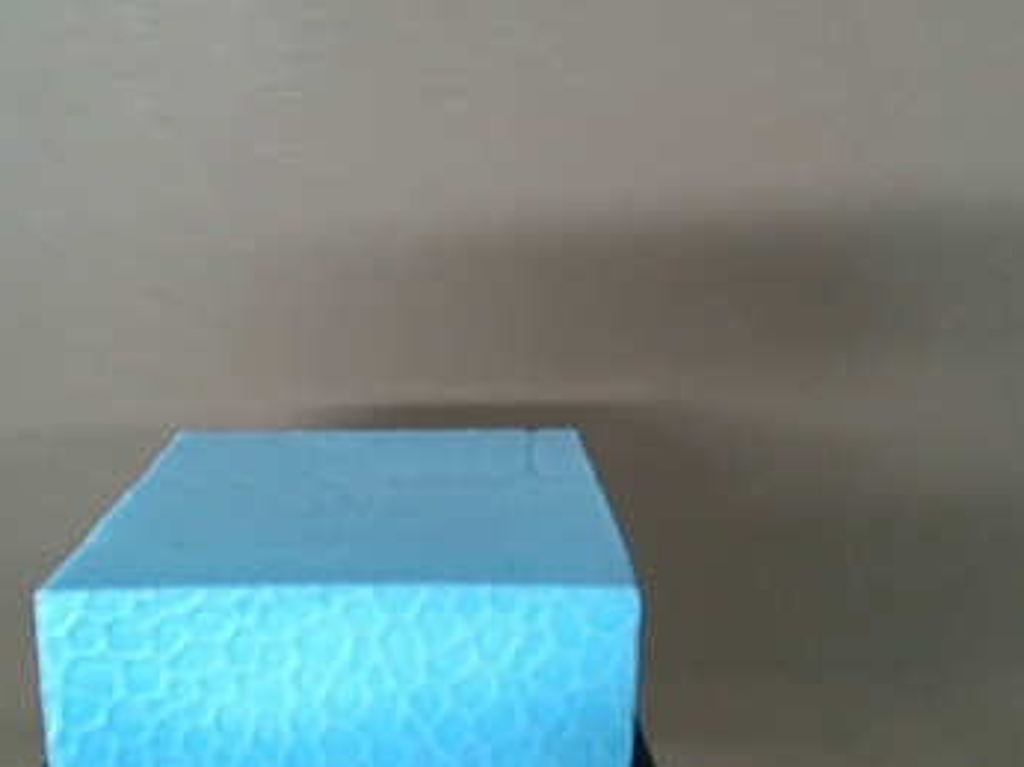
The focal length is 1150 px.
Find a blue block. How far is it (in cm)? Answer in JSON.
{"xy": [335, 658], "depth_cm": 11.6}
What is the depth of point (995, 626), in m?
0.221
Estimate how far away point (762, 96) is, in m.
0.206
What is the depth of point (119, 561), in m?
0.122
